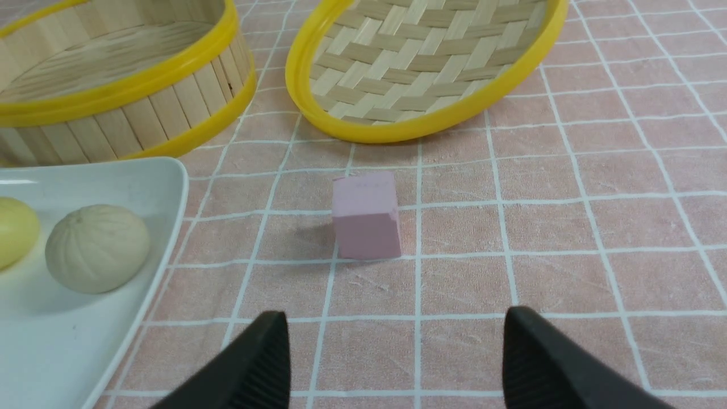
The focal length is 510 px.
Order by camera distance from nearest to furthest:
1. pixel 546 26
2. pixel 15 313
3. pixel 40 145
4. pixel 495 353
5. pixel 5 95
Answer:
pixel 495 353 < pixel 15 313 < pixel 546 26 < pixel 40 145 < pixel 5 95

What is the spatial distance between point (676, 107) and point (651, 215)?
4.44 inches

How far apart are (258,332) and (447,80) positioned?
31.1 centimetres

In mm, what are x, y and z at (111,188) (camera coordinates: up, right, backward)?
(18, -183, -359)

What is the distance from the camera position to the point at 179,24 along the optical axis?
511 mm

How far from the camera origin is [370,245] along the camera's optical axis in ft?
0.932

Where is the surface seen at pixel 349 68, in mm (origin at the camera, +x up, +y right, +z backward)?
(121, -21, -429)

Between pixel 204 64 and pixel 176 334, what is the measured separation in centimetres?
20.5

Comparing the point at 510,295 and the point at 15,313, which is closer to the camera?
the point at 510,295

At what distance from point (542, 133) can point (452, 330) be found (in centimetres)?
16.9

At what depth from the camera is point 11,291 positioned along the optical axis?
1.007 ft

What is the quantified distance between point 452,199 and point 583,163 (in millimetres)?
86

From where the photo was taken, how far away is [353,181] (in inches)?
11.29

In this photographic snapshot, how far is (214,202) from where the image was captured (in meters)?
0.347

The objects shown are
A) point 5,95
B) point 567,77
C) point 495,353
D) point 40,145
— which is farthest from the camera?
point 5,95

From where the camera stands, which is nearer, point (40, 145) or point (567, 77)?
point (40, 145)

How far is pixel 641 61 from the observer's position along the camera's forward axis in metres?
0.400

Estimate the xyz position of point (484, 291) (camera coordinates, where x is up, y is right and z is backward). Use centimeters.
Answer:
(-3.9, 5.6, -26.5)

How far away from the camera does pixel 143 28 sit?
51.8 centimetres

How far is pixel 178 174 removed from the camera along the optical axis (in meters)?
0.332

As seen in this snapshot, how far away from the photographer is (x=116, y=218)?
0.285 metres

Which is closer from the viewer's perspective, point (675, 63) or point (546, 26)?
point (546, 26)

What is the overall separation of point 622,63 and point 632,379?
10.71 inches
